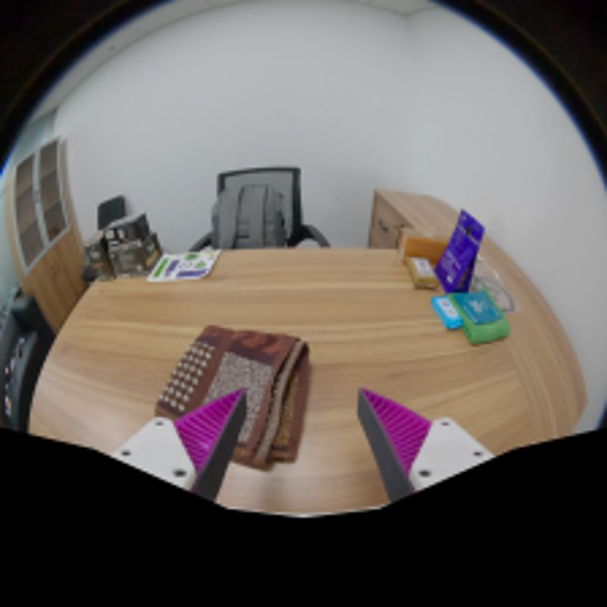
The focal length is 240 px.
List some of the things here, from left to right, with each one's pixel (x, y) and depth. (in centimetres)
small brown box: [134, 258]; 51.8 cm
white green paper: [185, 264]; 59.7 cm
gray backpack: [250, 215]; 95.6 cm
brown folded cloth: [272, 369]; 30.9 cm
black office chair: [285, 180]; 104.7 cm
wooden cabinet: [391, 212]; 102.7 cm
orange box: [413, 245]; 58.0 cm
small brown box: [421, 272]; 52.1 cm
blue small packet: [443, 307]; 43.8 cm
purple bag: [453, 269]; 48.4 cm
blue small packet: [478, 307]; 42.3 cm
green packet: [483, 321]; 39.3 cm

